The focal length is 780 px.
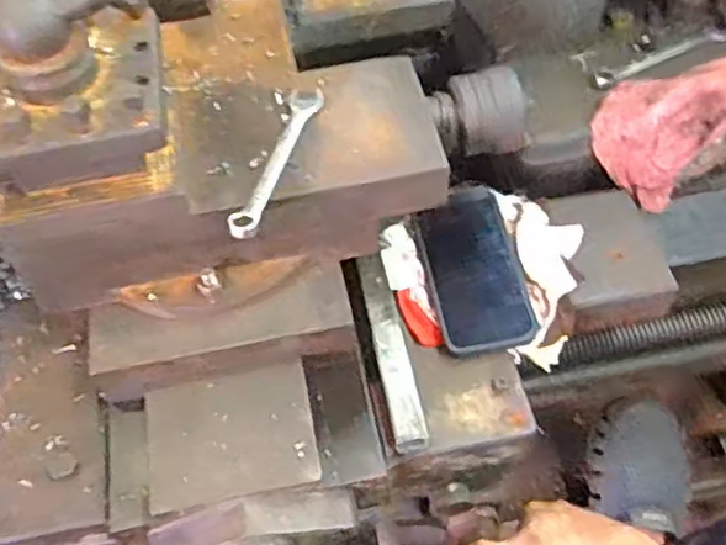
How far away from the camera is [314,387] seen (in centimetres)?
62.6

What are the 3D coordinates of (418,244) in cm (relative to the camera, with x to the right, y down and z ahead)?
(5.0, -2.5, 71.1)

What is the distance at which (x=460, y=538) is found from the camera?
73.4 cm

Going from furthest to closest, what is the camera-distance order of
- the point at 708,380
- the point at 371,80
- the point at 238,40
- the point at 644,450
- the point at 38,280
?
the point at 708,380
the point at 644,450
the point at 238,40
the point at 371,80
the point at 38,280

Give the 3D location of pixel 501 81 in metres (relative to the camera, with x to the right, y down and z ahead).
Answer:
(0.109, -0.150, 0.622)

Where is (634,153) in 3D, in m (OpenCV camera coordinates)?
(0.260, -0.114, 0.755)

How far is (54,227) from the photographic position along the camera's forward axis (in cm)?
56.4

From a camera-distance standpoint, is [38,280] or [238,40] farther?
[238,40]

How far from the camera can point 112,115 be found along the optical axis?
515mm

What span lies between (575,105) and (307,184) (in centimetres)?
32.5

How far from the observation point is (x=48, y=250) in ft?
1.899

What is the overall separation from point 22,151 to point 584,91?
0.522 m

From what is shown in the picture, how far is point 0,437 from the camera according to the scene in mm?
634

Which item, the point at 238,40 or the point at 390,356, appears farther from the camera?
the point at 238,40

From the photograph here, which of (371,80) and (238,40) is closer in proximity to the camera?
(371,80)

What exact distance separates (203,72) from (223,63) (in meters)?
0.022

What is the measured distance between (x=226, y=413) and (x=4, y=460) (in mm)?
187

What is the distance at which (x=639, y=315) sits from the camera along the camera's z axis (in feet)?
2.359

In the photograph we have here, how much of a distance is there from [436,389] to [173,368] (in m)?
0.218

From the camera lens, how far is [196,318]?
2.022ft

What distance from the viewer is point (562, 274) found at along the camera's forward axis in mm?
698

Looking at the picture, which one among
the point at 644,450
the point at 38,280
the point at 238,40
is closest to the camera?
the point at 38,280

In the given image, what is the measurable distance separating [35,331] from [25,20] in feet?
0.999
